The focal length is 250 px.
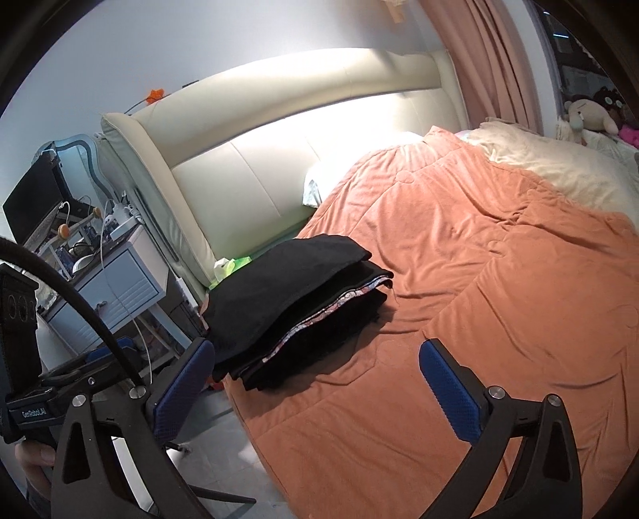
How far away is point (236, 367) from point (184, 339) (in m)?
0.45

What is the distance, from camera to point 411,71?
0.86 metres

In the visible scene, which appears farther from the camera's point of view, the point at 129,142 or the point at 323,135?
the point at 323,135

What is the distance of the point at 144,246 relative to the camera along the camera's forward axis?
61.3 centimetres

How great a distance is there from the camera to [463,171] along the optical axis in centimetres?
61.4

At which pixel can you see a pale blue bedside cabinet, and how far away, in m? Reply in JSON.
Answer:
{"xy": [107, 295], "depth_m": 0.486}

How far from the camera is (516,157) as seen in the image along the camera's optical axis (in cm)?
65.0

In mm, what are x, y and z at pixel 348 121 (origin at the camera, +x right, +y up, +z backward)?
(127, 557, -820)

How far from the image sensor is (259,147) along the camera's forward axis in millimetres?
775

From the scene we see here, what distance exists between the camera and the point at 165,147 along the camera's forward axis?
671 millimetres

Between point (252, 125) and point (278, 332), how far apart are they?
2.349ft

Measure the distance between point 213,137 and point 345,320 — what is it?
2.380 ft

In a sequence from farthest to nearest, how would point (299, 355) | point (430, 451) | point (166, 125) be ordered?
point (166, 125)
point (299, 355)
point (430, 451)

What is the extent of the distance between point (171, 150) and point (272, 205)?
417 mm

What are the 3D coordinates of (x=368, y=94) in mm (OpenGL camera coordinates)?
(214, 704, -817)

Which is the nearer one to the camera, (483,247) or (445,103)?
(483,247)

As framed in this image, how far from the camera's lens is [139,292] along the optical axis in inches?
21.92

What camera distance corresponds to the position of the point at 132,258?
52.8 centimetres
